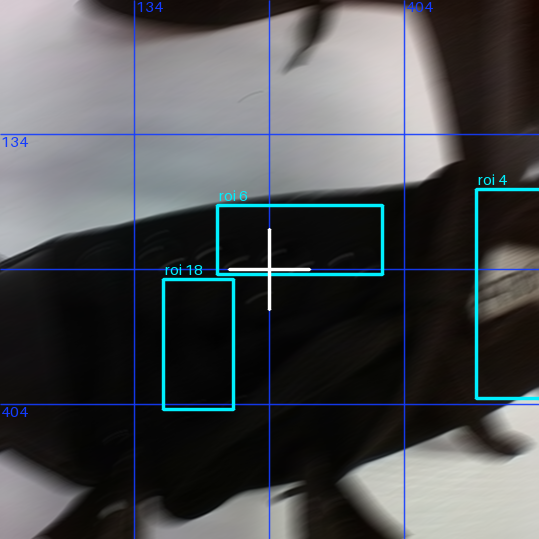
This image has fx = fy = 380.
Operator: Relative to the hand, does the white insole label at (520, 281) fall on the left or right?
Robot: Right
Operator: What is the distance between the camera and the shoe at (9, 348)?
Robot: ~9.9 centimetres
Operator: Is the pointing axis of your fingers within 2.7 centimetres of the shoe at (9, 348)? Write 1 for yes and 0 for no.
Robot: 0
